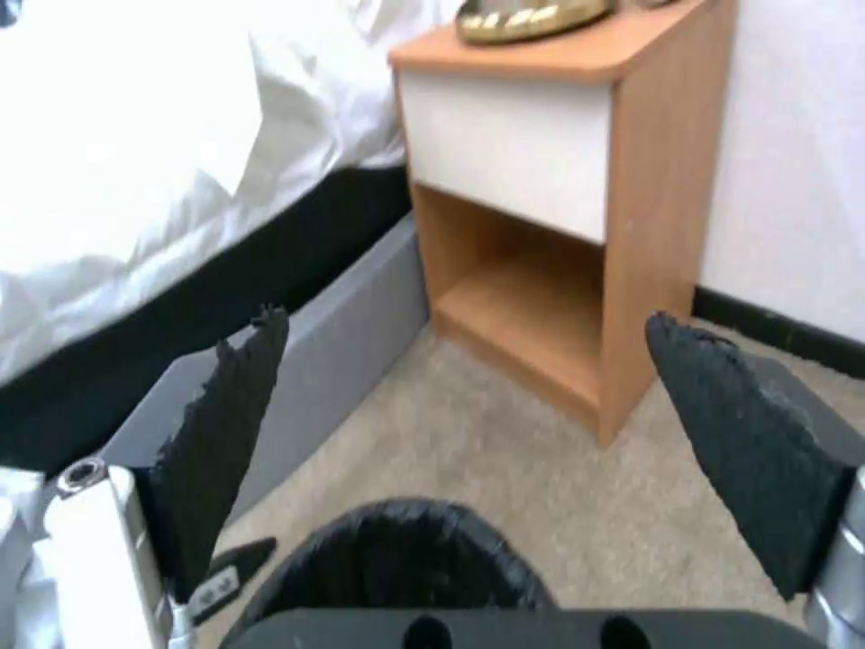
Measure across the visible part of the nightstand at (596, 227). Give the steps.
Actual size ≈ 49.7 cm
Endpoints: (420, 247), (705, 215)
Size in the image = √((705 − 420)² + (247 − 215)²) = 287 px
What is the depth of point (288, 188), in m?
0.651
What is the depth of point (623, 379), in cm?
67.7
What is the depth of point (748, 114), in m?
0.662
